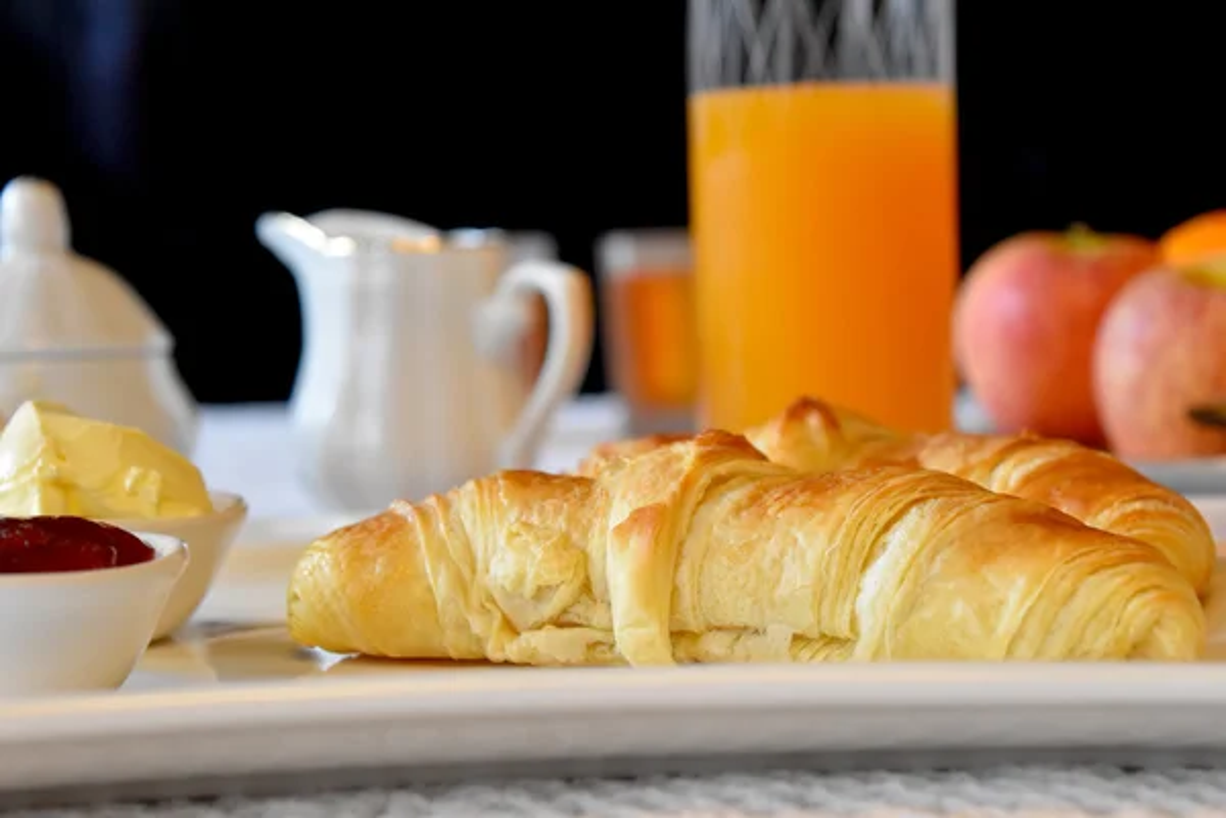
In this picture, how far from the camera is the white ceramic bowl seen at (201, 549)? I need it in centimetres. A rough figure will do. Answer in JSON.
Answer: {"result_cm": 56}
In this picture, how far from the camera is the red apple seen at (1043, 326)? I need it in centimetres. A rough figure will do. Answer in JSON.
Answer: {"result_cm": 88}
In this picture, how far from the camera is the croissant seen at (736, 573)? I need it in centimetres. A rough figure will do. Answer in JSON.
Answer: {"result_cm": 52}
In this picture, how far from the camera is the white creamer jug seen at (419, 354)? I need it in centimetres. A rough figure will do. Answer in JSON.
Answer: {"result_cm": 72}
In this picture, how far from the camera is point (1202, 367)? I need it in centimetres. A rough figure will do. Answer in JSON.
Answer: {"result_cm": 80}
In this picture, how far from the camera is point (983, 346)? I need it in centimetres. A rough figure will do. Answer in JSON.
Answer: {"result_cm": 89}
